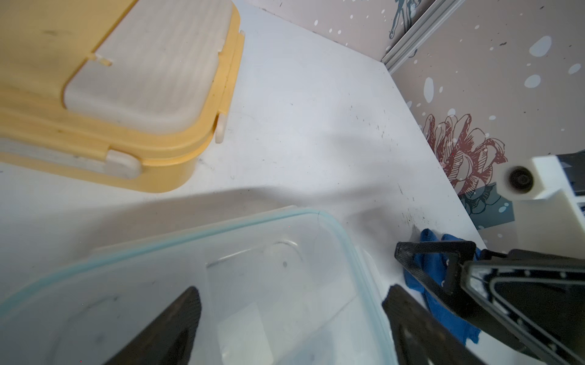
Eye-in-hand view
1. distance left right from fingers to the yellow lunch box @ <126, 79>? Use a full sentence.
The arm's lateral step to align the jaws with the yellow lunch box @ <126, 79> is 88 mm left.
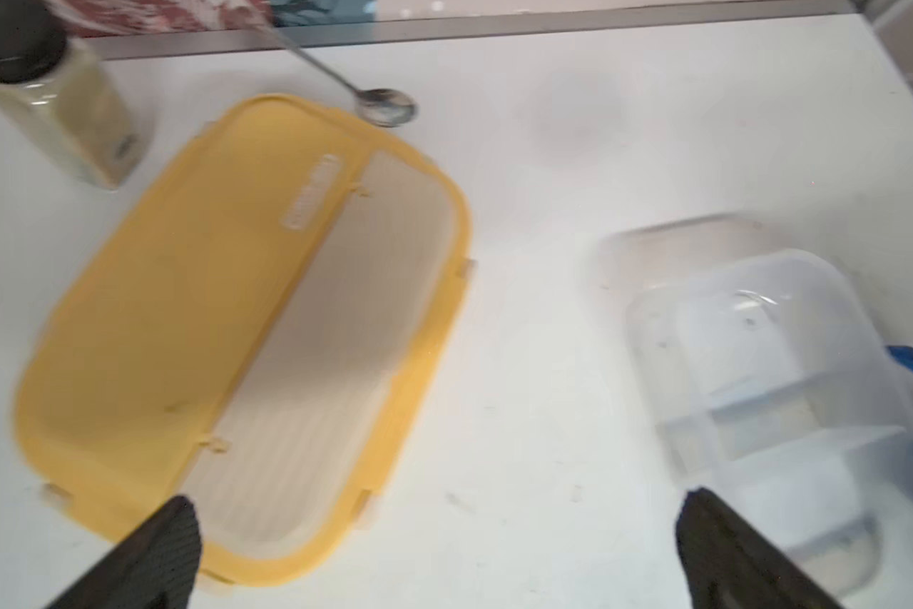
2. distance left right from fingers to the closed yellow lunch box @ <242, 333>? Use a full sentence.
The arm's lateral step to align the jaws with the closed yellow lunch box @ <242, 333> is 82 mm left.
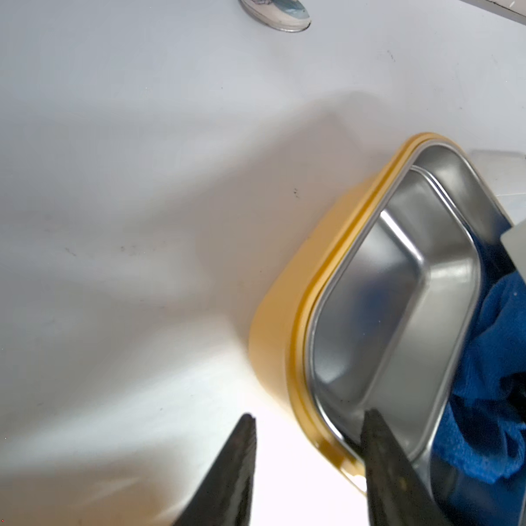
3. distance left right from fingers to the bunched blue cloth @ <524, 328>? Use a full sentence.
The arm's lateral step to align the jaws with the bunched blue cloth @ <524, 328> is 101 mm right.
